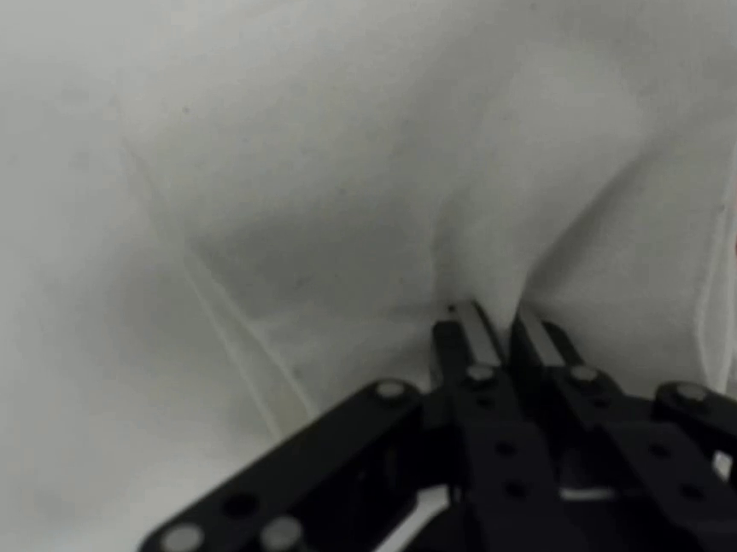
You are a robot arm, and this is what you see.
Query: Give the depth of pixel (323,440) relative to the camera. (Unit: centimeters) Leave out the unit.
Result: 10.7
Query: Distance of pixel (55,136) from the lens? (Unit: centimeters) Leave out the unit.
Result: 18.7
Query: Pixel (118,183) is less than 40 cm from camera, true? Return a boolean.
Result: True
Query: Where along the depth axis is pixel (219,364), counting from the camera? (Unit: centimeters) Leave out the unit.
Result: 18.7
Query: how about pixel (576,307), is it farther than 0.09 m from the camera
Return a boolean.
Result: True
